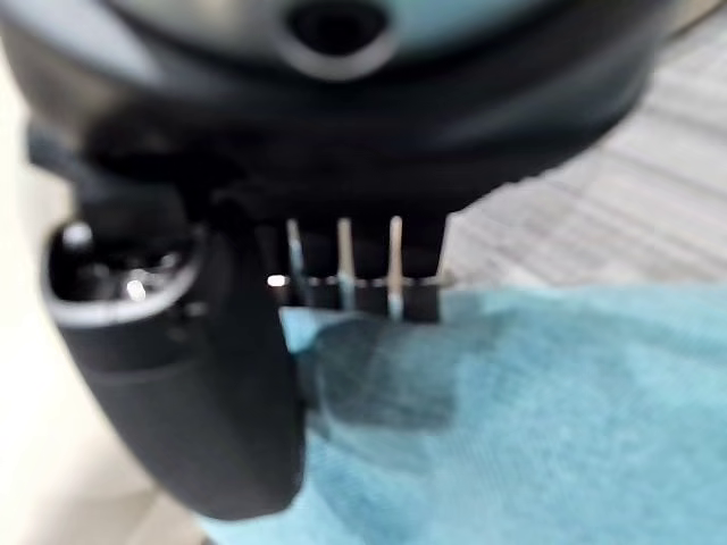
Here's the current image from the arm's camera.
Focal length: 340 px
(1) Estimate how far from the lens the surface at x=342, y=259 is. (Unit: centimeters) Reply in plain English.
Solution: Estimated at 14.4 centimeters.
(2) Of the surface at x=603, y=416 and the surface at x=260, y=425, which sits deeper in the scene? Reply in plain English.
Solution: Farther: the surface at x=603, y=416
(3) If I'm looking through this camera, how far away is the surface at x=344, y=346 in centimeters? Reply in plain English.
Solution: Around 16.7 centimeters.
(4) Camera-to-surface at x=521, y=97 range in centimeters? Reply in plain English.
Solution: Its depth is about 5.0 centimeters.
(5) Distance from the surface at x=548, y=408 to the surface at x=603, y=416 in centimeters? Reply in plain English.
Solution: Close to 1.8 centimeters.
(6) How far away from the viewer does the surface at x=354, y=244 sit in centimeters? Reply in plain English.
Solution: 12.1 centimeters from the camera.
